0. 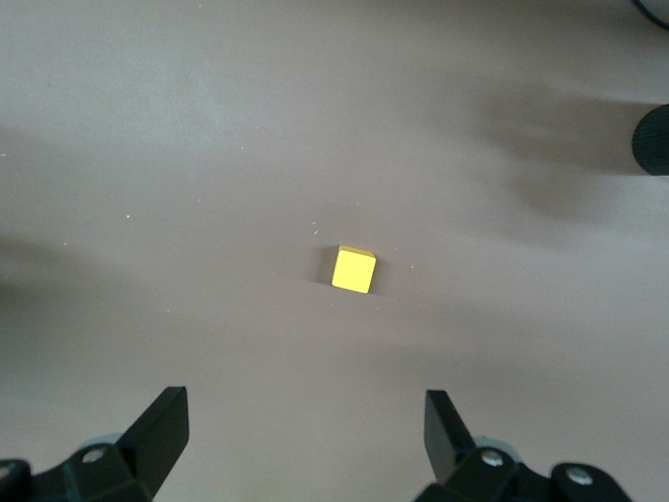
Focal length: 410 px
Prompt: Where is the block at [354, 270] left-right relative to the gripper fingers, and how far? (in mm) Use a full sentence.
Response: Centering the tool tip on the block at [354, 270] calls for a sideways translation of 38 mm to the right.

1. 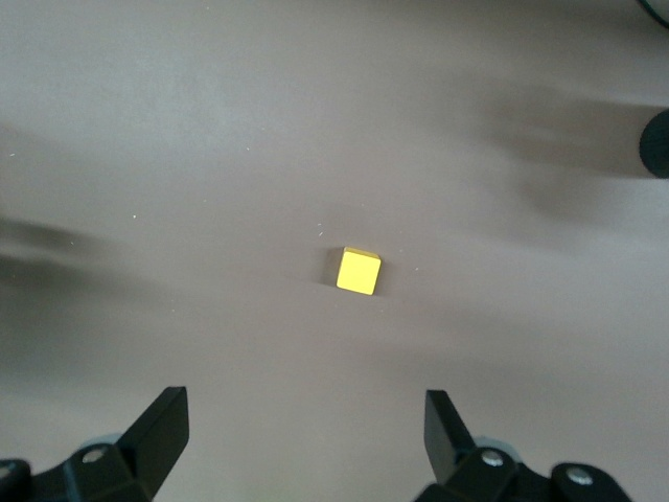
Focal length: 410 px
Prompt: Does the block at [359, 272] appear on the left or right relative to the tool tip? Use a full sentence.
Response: Compared with the jaws, the block at [359, 272] is off to the right.

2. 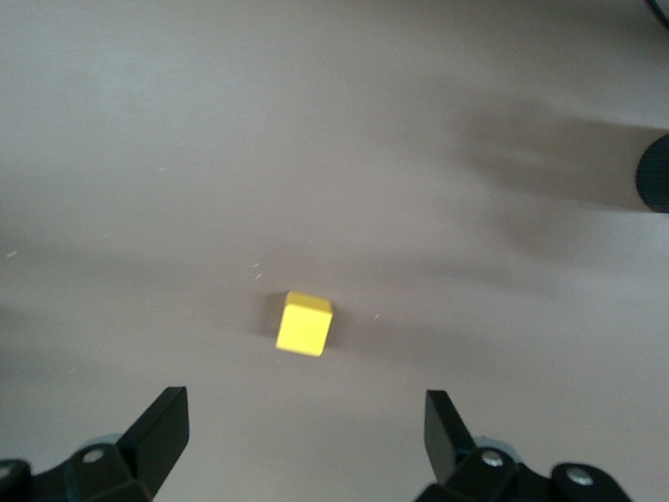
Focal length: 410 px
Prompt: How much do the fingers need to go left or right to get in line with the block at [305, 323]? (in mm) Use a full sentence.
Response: Laterally, the block at [305, 323] lies away from the gripper tips by 20 mm to the left.

